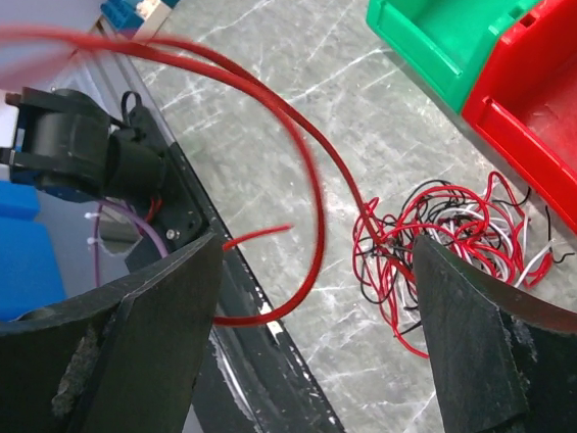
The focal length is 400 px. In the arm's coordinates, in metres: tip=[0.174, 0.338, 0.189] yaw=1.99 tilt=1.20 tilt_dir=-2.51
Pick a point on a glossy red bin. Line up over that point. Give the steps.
Glossy red bin: at (559, 100)
Going straight down, the gripper lands at: (436, 277)
Gap right in the image ~ 0.096 m
Gap up in the image ~ 0.119 m
Image right, in the arm's axes = (cos(yaw), sin(yaw)) = (cos(1.99), sin(1.99)) = (-0.407, 0.913)
Image up, in the arm's axes = (-sin(yaw), cos(yaw)) = (-0.913, -0.407)
Move = gap right * image right + gap up * image up = 0.096 * (-0.407, 0.913) + 0.119 * (-0.913, -0.407) = (-0.148, 0.039) m
Target = tip + move = (0.174, 0.338) + (-0.148, 0.039) = (0.026, 0.377) m
Distance to move = sqrt((-0.148)**2 + 0.039**2) = 0.153 m
Lined up before the move (within 0.02 m)? 0.153 >= 0.02, so no
